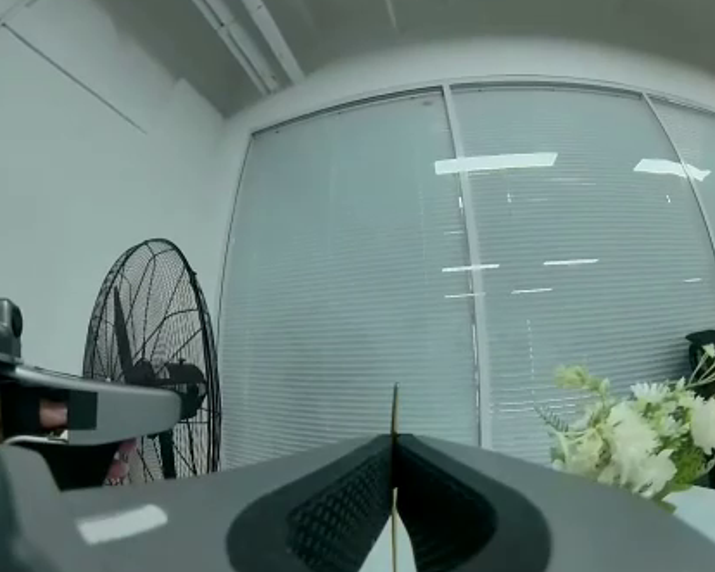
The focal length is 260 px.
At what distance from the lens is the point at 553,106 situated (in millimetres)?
858

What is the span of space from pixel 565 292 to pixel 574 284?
4.6 centimetres

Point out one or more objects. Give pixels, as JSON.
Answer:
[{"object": "thin gold spoon", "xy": [392, 540]}]

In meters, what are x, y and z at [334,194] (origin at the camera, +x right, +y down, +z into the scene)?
(-0.102, -0.383, 1.080)

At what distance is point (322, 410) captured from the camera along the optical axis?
863 millimetres

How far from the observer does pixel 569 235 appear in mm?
719

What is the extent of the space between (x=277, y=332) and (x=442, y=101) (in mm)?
1250

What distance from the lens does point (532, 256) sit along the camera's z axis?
74.8 centimetres

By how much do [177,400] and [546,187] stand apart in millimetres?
1118

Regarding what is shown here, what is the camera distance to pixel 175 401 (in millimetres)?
145

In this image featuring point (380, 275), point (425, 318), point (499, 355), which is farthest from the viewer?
point (380, 275)

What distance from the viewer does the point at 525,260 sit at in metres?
0.753

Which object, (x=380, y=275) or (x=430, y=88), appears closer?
(x=380, y=275)

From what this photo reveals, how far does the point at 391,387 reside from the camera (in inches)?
31.65

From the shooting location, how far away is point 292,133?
1.287 metres

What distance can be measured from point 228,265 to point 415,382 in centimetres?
97.0

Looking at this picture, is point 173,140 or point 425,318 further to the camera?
point 173,140

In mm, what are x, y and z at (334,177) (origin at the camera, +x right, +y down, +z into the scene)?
(-107, -471, 1106)
